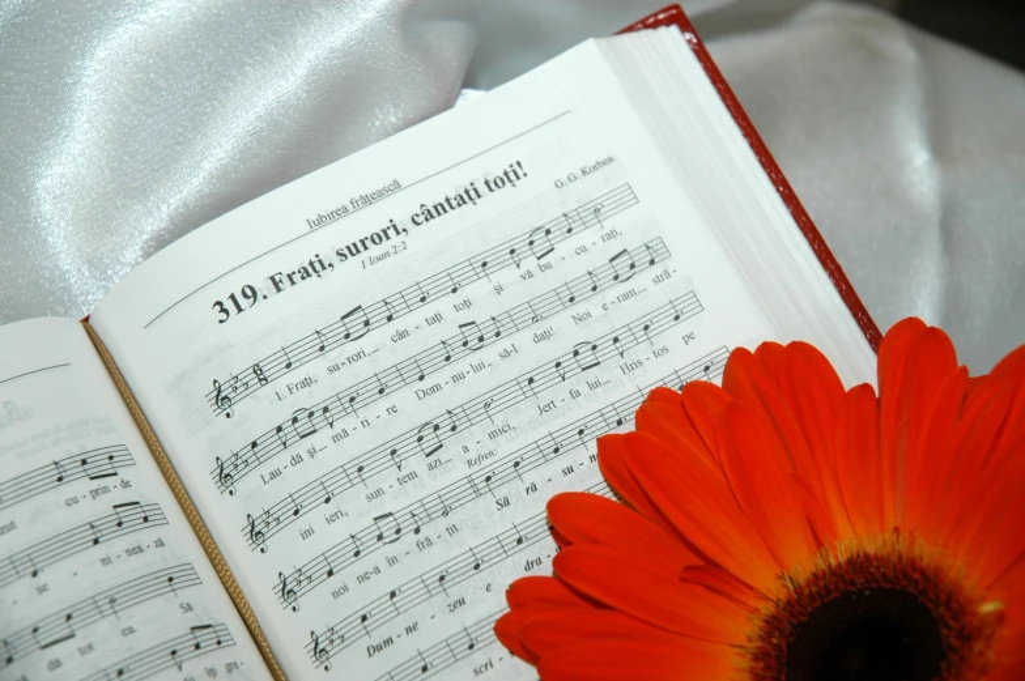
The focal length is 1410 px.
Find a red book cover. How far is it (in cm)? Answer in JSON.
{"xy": [766, 165], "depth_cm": 26.1}
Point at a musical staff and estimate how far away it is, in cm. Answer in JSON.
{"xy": [434, 360], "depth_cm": 25.3}
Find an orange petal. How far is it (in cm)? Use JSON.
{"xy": [819, 429], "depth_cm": 23.1}
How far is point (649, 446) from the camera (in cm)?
23.0
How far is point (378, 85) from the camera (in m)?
0.292
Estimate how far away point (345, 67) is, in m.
0.290
